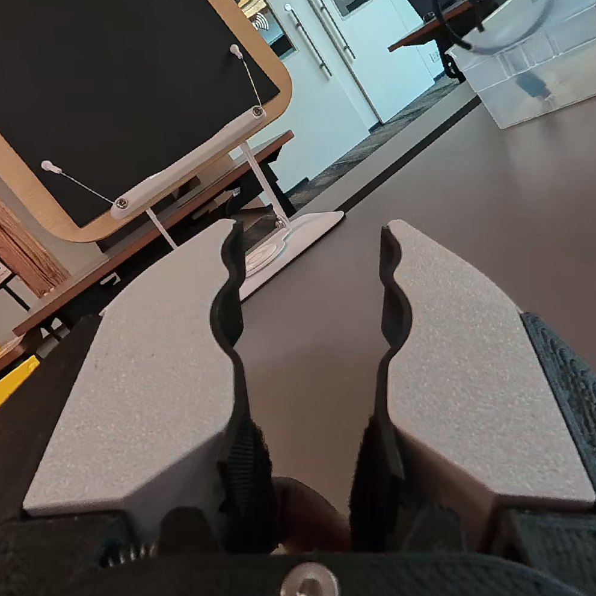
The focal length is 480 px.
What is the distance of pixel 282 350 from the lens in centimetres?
38.5

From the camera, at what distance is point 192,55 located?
22.02 inches

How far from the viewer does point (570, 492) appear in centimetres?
6.4

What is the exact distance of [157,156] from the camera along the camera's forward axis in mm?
539

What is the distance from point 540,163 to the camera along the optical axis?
1.251ft

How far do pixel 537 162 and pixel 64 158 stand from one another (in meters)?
0.472

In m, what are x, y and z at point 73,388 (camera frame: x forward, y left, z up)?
(0.081, 0.036, -0.014)

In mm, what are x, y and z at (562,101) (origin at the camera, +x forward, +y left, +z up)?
(445, -255, 193)

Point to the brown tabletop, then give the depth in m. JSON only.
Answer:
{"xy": [581, 278], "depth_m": 0.241}

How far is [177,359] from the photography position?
0.084 meters

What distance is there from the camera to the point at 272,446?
28.9cm

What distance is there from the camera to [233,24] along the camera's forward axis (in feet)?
1.895
